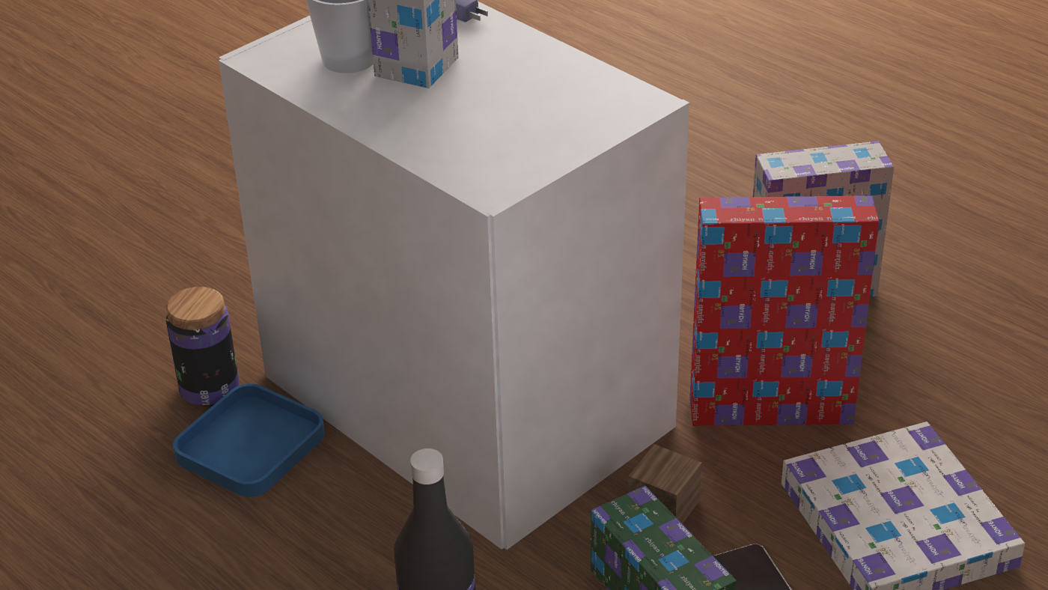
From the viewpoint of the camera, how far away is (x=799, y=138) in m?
2.57

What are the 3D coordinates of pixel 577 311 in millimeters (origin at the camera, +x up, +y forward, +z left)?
(-17, 1828, -56)

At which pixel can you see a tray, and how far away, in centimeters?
(248, 439), 207.9 centimeters

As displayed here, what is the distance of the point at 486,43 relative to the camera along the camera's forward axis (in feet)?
6.28

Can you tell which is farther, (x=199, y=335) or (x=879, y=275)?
(x=879, y=275)

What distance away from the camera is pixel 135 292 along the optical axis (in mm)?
2314

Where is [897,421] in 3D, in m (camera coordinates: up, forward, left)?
(-0.150, 2.084, -0.443)

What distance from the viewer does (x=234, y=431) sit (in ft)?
6.86

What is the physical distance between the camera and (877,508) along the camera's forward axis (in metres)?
1.92

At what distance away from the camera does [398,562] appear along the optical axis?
5.470ft

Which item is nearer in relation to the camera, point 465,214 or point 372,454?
point 465,214

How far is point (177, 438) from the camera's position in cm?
205.8

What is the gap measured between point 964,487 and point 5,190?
140.0 cm

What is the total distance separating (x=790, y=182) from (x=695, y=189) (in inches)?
13.59

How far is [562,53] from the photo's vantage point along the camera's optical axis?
189.3 cm

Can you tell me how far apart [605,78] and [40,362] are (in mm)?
839

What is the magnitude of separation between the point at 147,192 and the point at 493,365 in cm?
91.0

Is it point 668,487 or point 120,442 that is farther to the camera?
point 120,442

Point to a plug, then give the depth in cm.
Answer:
(468, 10), 194.5 cm
